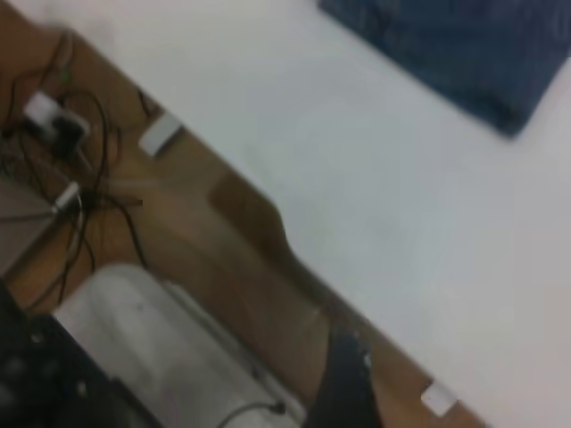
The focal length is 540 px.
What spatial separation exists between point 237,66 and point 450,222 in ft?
0.89

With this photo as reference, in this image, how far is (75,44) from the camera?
1766 mm

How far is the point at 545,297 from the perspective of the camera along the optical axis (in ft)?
1.53

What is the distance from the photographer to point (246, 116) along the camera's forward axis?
0.56m

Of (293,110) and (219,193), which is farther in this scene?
(219,193)

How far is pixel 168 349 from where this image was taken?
2.758ft

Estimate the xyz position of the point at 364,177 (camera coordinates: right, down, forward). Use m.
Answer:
(0.080, -0.039, 0.519)

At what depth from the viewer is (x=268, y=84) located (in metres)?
0.56

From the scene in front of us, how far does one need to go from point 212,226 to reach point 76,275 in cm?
41.0

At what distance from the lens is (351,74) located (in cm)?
55.2

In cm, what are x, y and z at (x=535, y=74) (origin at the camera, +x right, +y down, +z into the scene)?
(23.1, -13.1, 49.7)

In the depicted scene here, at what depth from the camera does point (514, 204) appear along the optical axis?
489 mm

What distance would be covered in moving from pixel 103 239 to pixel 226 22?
1.10 meters

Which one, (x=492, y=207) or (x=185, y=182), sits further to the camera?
(x=185, y=182)

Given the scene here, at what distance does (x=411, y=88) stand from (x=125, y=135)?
1273 millimetres

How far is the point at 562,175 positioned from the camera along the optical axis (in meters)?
0.49

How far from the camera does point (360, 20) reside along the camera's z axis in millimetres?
563

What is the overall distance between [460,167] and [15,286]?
4.667 feet

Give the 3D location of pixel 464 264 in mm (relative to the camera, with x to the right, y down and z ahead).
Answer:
(163, 40, 484)

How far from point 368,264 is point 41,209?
4.271 ft

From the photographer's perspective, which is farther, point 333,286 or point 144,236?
point 144,236
